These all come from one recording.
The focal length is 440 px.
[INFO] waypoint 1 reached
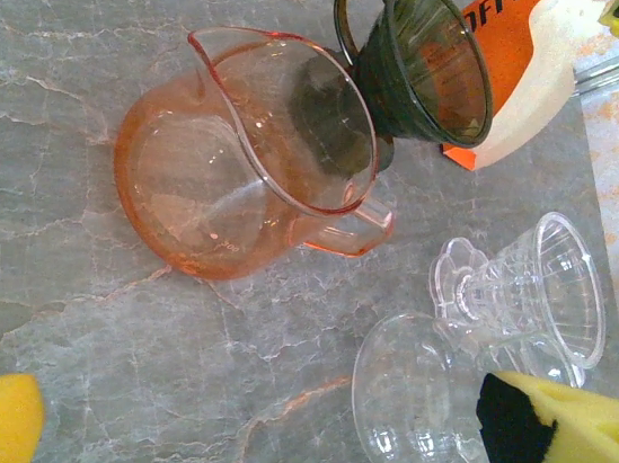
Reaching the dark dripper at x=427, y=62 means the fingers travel 4.4 inches to the right, 1.8 inches up and 9.7 inches forward.
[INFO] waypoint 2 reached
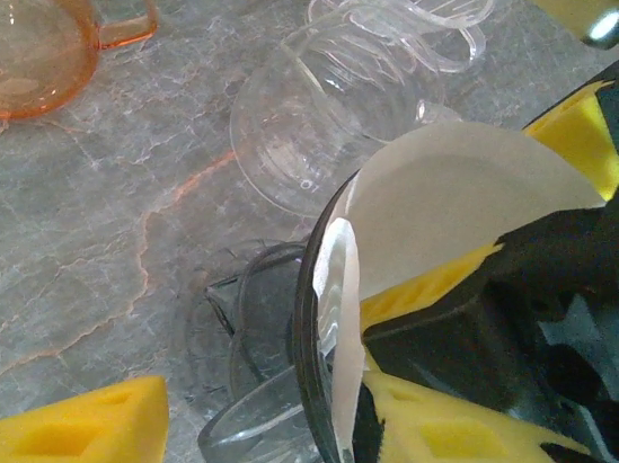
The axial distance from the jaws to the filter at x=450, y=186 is 1.8 inches.
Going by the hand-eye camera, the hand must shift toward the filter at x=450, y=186 up.
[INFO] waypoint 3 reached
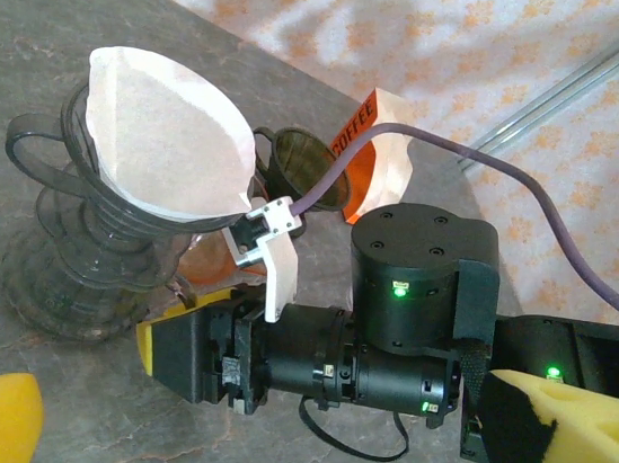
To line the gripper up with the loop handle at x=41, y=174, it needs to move 4.3 inches to the left.
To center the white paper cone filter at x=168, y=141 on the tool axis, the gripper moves 1.8 inches to the left and 0.7 inches up.
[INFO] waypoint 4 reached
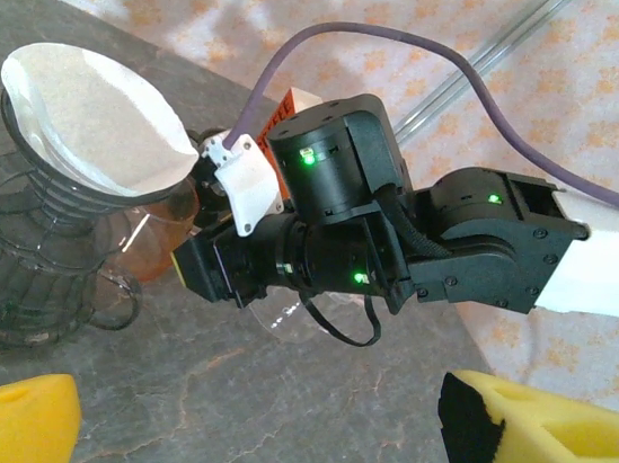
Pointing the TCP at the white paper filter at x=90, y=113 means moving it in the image up.
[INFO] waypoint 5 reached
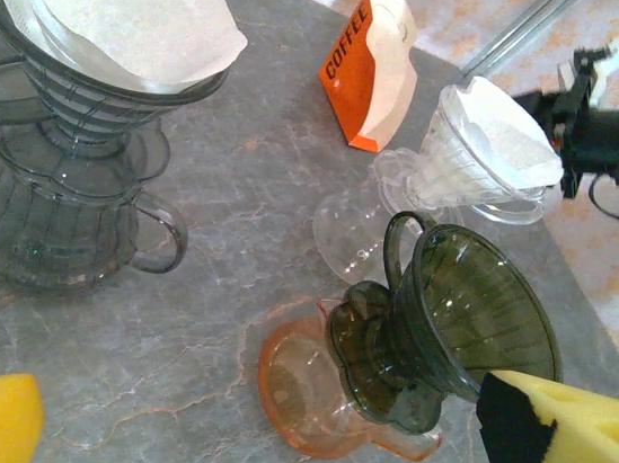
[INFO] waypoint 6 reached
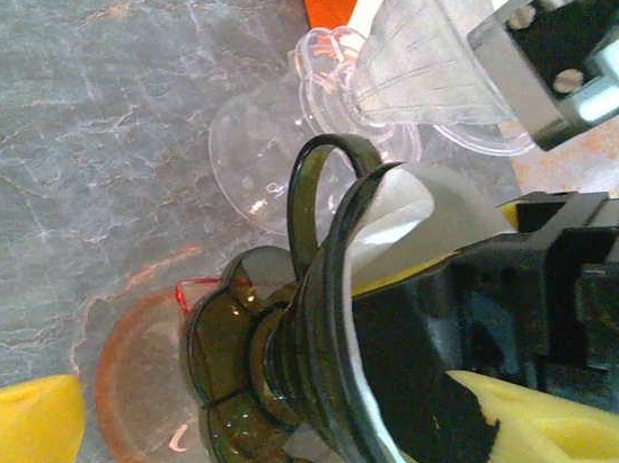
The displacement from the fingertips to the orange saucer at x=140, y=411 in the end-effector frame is 2.3 inches to the left, 4.1 inches down and 3.5 inches forward.
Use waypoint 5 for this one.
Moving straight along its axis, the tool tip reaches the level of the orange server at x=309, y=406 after 6.8 inches.
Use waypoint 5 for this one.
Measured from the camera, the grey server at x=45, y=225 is 9.5 inches away.
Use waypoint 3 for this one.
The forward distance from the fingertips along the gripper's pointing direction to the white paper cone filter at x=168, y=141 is 5.7 inches.
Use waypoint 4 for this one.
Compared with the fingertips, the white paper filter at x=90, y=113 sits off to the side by 3.6 inches to the left.
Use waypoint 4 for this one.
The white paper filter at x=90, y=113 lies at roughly 9.4 inches from the camera.
